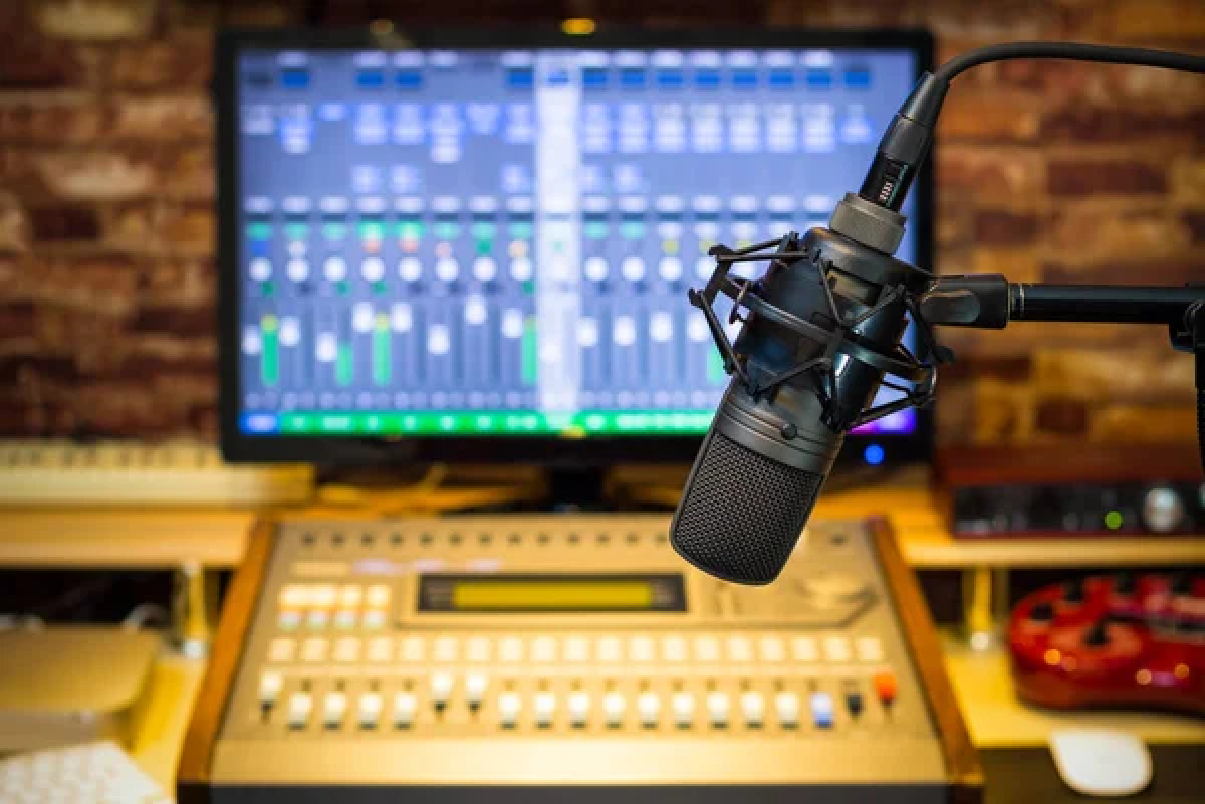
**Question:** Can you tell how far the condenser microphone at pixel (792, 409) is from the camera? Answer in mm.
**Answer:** 1013 mm

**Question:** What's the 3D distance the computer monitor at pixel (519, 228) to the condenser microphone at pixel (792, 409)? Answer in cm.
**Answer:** 50.4 cm

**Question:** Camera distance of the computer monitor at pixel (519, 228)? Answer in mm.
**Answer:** 1483 mm

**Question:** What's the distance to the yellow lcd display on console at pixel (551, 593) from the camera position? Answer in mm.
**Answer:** 1393 mm

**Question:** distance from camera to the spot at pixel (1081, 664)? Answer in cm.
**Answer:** 137.7 cm

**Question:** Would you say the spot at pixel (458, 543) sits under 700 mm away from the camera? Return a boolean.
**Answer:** false

